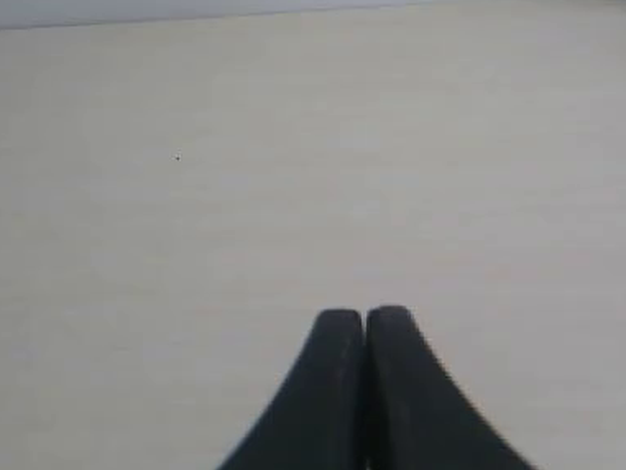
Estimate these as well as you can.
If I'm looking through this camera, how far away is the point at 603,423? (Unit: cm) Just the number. 31.8
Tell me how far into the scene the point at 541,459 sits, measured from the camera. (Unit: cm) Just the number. 31.0
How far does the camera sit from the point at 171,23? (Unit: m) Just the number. 0.647
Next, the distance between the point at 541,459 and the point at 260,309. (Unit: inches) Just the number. 5.6
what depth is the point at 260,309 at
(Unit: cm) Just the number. 38.9
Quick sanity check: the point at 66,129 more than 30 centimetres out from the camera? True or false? True
